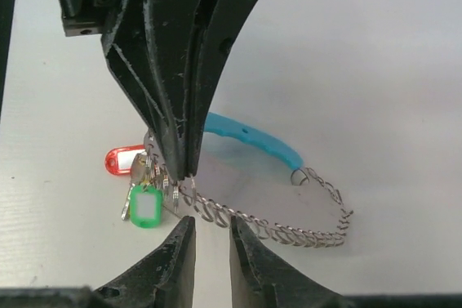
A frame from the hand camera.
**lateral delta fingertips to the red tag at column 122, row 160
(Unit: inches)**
2.9 inches left

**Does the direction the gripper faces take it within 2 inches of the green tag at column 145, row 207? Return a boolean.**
false

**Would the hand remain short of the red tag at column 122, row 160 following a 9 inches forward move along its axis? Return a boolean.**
false

